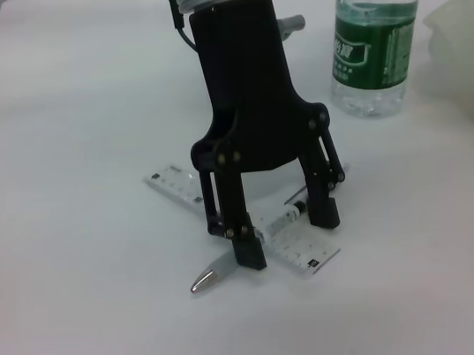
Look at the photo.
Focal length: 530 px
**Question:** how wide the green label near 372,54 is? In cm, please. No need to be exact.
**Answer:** Best guess: 6 cm.

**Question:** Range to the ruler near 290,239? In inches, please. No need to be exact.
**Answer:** About 13 in.

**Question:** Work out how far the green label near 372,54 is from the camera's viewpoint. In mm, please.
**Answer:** 407 mm or so.

